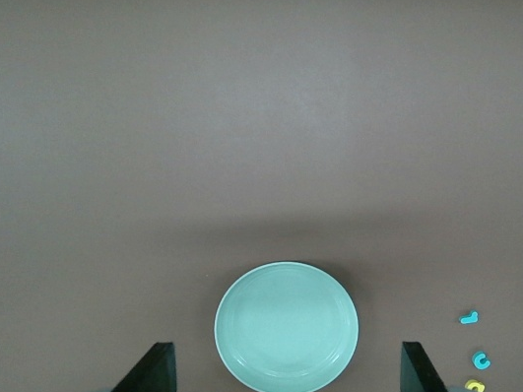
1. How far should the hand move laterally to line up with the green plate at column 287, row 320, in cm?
2.8 cm to the left
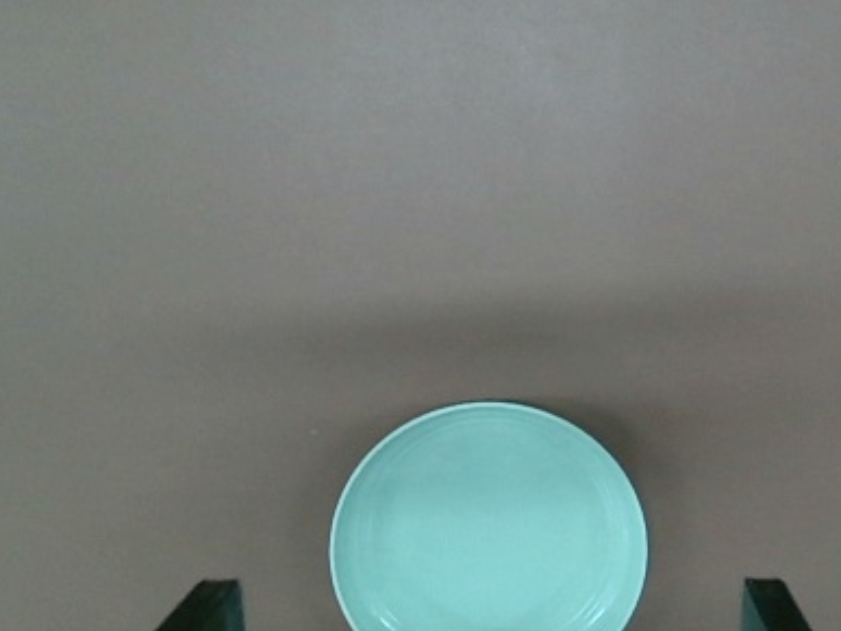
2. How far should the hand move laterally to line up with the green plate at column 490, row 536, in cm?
2.8 cm to the left
